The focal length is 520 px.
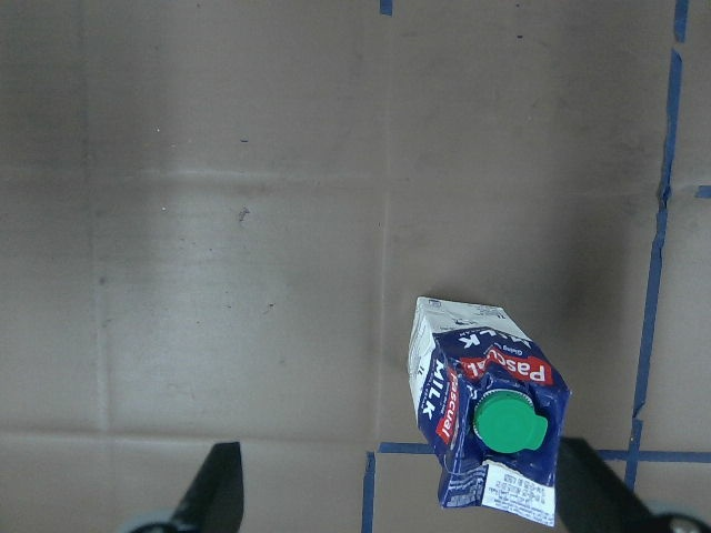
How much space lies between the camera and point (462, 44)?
1.362ft

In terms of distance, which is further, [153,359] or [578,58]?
[153,359]

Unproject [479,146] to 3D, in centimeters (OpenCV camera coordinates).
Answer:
(10.1, -10.2, 42.8)

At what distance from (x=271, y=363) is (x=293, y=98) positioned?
23.0 cm

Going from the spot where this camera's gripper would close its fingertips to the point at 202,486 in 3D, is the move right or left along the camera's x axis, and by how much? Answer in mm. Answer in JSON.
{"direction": "left", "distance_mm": 48}

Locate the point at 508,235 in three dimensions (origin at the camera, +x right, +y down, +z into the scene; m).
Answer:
(0.129, -0.028, 0.439)

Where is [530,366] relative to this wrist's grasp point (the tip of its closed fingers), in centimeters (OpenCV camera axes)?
(8.4, -0.3, 12.7)

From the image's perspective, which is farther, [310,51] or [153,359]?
[153,359]

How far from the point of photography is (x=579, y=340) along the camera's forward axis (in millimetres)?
452

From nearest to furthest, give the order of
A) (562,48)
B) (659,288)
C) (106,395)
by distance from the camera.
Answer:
(562,48) → (659,288) → (106,395)

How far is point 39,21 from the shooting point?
41.9 cm

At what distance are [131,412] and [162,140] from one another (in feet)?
0.811

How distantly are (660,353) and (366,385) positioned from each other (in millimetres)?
260

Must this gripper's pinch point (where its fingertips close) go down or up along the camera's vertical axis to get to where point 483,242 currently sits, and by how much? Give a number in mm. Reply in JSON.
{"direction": "up", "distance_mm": 80}

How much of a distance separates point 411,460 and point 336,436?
7.3 centimetres

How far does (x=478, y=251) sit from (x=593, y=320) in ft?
0.389

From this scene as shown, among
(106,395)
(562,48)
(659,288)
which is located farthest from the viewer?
(106,395)

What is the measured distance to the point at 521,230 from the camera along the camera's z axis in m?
0.438

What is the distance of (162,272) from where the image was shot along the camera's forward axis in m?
0.452

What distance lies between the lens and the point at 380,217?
439 millimetres

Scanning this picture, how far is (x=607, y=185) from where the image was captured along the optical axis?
16.92 inches

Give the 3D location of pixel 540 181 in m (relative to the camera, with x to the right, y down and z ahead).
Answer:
(0.153, -0.073, 0.431)

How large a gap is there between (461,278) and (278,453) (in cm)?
23.2

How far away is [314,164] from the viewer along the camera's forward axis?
43.4 centimetres

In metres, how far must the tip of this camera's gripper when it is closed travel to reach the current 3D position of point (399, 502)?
0.359

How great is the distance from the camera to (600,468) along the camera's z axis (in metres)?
0.126
